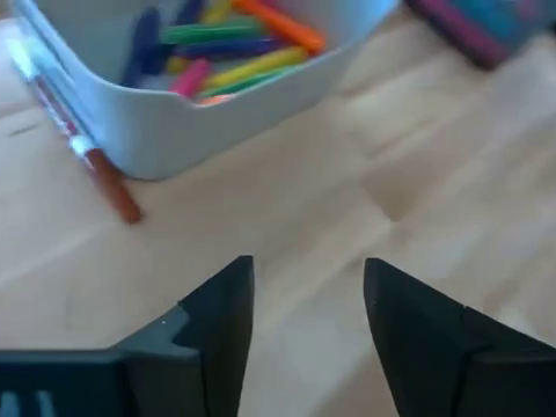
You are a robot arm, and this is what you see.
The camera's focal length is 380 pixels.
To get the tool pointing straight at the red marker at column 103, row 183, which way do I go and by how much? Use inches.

4.2 inches to the left and 0.0 inches up.

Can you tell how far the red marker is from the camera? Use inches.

Approximately 8.0 inches.

